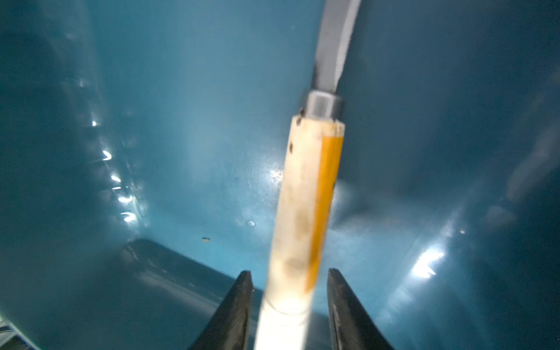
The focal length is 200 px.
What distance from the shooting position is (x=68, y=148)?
10.9 centimetres

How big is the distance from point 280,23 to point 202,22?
0.117ft

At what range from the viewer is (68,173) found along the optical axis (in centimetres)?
11.2

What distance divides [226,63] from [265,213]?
0.077 m

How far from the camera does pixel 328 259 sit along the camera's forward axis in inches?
4.65

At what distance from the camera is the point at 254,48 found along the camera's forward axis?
0.276 ft

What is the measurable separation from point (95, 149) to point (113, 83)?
0.135 ft

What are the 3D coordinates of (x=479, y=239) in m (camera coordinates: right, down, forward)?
(0.086, 0.028, 0.086)

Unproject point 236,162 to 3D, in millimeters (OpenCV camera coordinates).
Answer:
(-26, -5, 111)

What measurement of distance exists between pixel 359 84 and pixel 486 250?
86 mm

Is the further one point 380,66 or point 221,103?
point 221,103

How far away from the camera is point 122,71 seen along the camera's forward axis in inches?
4.14

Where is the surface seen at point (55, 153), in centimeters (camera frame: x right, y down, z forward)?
(-12.1, -0.9, 10.4)

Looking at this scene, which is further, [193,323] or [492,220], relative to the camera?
[193,323]

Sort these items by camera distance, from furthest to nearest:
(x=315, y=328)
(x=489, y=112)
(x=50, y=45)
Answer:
(x=315, y=328) > (x=50, y=45) > (x=489, y=112)

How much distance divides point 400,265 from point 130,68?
17.4 cm

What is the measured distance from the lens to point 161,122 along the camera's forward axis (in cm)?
11.3

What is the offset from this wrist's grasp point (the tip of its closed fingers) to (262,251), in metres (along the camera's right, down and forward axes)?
(-0.014, -0.001, 0.037)

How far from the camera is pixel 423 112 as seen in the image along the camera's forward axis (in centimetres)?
7.5

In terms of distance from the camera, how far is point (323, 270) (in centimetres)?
12.3

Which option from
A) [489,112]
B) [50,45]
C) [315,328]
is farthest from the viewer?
[315,328]

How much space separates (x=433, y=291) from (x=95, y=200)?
211 millimetres

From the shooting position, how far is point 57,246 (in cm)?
11.8

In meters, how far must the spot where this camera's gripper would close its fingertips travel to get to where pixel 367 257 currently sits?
0.049

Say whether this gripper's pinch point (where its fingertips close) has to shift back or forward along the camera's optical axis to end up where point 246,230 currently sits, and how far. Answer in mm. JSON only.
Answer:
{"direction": "forward", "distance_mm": 34}

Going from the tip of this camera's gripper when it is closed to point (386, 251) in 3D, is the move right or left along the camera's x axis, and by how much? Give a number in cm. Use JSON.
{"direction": "right", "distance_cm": 5.4}

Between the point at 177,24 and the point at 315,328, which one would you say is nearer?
the point at 177,24
